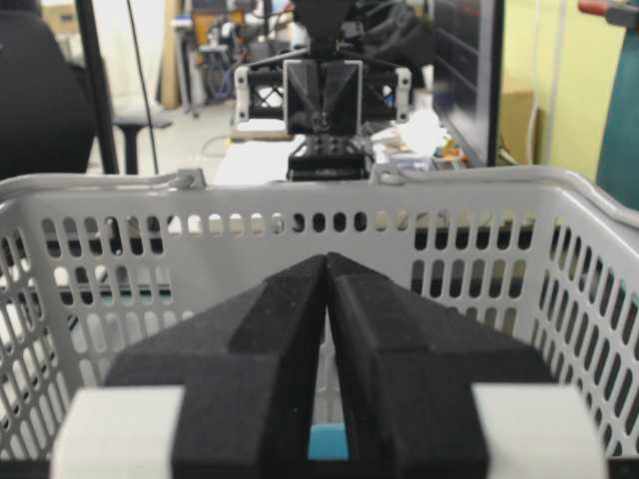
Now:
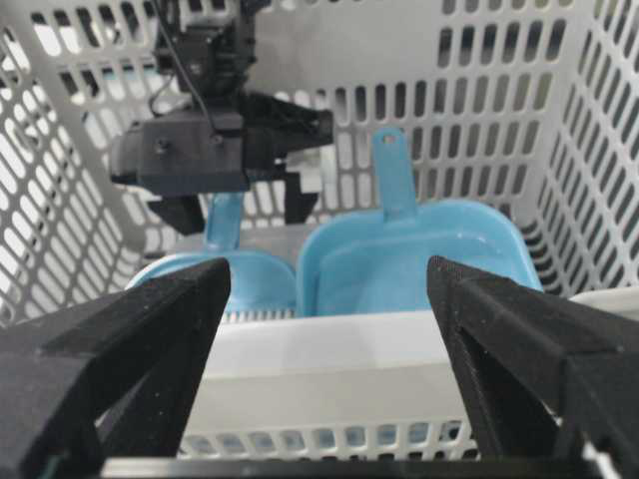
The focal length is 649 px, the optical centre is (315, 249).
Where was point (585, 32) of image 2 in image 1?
[543, 271]
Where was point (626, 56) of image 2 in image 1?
[581, 290]
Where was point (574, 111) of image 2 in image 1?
[539, 342]
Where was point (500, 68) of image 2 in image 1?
[468, 300]
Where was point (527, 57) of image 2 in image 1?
[493, 293]
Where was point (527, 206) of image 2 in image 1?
hidden
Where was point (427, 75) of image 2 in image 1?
hidden
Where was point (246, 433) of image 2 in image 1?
out of view
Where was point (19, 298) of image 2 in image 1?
out of view
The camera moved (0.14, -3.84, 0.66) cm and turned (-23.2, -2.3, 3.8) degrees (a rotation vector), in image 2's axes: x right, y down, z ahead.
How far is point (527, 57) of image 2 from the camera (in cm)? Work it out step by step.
Same point in image 1: (493, 293)
Lens distortion: small
Without the rotation = (493, 293) rotated by (23.2, 2.3, -3.8) degrees = (527, 6)
Disparity in y = 6 - 57 = -51 px
Pixels from centre = 6 - 249 = -243 px
Depth = (focal length * move down - pixels from centre * move ahead) / disparity = (649 * (-3.84) - (-243) * 0.66) / (-51) = (-2492.16 - (-160.38)) / (-51) = -2331.78 / (-51) = 45.7 cm
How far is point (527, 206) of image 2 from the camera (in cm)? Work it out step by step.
Same point in image 1: hidden, so can't triangulate
Depth ≈ 52.8 cm
